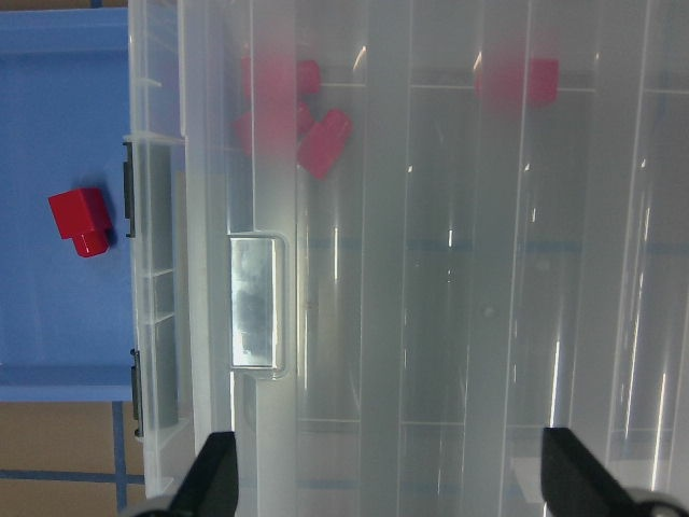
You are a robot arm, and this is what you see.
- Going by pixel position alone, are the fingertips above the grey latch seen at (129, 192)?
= no
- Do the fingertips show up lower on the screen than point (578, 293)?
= yes
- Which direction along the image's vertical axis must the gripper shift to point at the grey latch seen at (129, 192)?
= up
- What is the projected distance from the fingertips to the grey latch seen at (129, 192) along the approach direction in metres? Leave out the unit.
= 0.125
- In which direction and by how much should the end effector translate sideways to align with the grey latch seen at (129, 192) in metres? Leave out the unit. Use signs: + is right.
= -0.134
